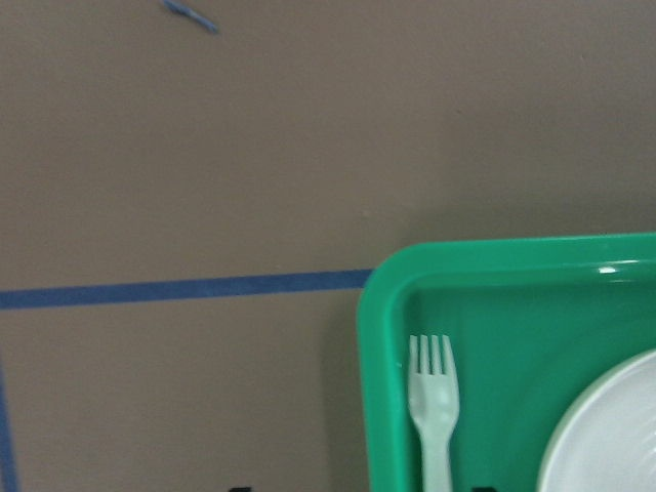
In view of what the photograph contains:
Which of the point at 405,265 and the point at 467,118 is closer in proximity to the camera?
the point at 405,265

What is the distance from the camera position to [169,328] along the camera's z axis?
24.7 cm

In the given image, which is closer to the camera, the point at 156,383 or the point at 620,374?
the point at 620,374

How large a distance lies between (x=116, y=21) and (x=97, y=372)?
179mm

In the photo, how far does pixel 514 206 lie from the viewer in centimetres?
23.8

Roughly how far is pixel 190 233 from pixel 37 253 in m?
0.080

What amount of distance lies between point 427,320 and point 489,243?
5.1 centimetres

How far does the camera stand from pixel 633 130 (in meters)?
0.233

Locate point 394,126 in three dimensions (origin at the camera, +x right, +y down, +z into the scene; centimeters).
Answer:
(3.3, -6.0, 23.6)

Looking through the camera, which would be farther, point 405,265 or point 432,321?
point 432,321

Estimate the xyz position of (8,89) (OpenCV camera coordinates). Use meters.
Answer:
(-0.160, -0.080, 0.237)

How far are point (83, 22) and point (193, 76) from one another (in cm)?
6.0

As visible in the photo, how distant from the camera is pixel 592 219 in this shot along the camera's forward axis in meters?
0.238

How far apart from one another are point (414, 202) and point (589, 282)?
9.4 cm

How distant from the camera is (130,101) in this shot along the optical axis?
0.777 ft

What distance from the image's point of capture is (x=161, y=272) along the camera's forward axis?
0.801 feet

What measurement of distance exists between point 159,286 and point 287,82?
0.400 feet

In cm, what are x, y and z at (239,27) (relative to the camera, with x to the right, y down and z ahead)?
(-4.3, -10.8, 23.2)

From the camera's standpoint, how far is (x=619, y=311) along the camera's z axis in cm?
23.5

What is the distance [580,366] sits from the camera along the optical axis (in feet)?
0.779

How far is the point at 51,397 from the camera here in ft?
0.825
